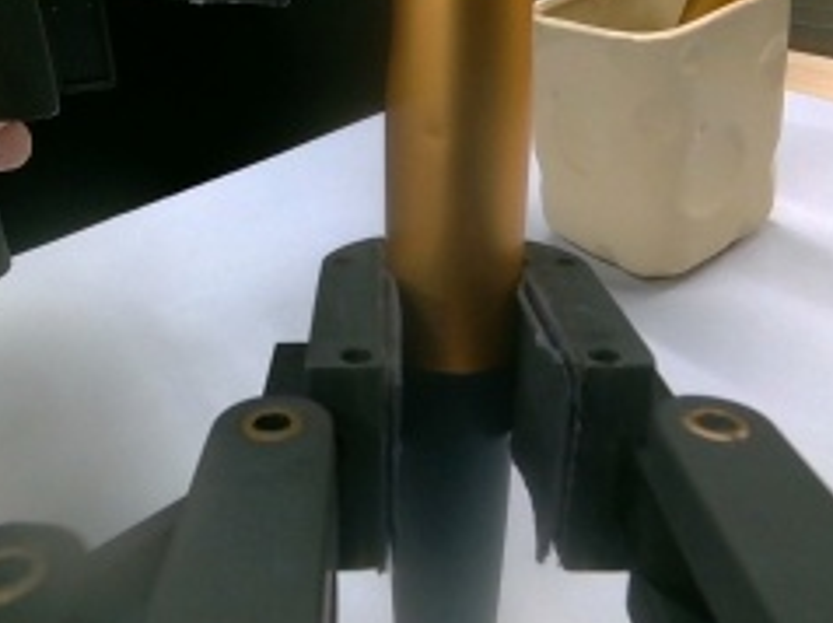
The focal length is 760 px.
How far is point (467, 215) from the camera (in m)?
0.07
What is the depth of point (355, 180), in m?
0.46
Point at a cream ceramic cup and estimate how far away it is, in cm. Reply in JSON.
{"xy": [656, 120], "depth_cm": 27.5}
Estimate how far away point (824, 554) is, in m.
0.05
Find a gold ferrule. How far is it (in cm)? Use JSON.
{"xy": [460, 8], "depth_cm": 7.0}
